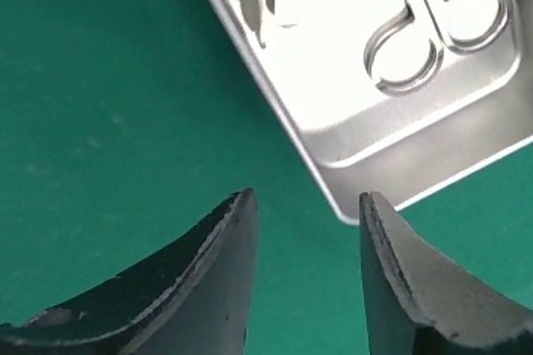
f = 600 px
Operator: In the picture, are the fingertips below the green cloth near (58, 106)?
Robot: Yes.
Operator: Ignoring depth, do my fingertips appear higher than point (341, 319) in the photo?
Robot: Yes.
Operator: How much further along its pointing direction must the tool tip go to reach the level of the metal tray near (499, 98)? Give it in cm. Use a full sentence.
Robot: Depth-wise, along the approach, the metal tray near (499, 98) lies in front of the fingers by 6.5 cm.
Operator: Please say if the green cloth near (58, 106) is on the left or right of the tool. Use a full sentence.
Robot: With respect to the fingers, the green cloth near (58, 106) is located on the left.
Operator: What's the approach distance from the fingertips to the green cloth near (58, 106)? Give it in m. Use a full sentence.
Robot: The gripper's remaining advance to be level with the green cloth near (58, 106) is 0.029 m.
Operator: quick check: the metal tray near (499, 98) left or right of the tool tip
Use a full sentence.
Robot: The metal tray near (499, 98) lies to the gripper's right.
